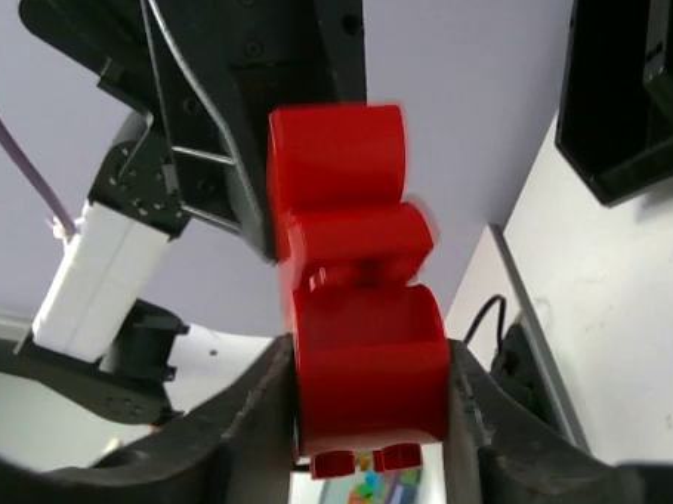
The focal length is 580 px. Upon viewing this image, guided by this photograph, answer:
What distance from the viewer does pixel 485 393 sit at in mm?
100

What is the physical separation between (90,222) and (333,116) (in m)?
0.290

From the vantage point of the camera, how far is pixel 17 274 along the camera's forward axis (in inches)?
33.07

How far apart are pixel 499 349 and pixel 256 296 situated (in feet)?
1.217

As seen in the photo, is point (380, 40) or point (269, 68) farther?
point (380, 40)

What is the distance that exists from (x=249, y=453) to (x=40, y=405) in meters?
3.406

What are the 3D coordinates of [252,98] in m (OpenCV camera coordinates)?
(-0.032, -0.058, 0.227)

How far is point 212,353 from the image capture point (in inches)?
20.23

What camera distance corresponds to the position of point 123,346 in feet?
1.631

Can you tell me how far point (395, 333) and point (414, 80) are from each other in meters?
0.598

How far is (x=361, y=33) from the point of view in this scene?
0.680ft

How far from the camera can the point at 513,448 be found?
75 millimetres

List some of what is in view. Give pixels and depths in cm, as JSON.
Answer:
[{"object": "red lego", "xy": [357, 317], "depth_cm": 13.4}]

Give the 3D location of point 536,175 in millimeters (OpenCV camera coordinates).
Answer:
(235, -91, 667)

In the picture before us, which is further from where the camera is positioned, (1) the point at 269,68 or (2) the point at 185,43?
(1) the point at 269,68

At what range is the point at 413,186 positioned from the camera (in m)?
0.757

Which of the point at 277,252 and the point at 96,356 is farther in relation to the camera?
the point at 96,356

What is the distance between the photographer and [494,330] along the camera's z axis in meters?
0.670
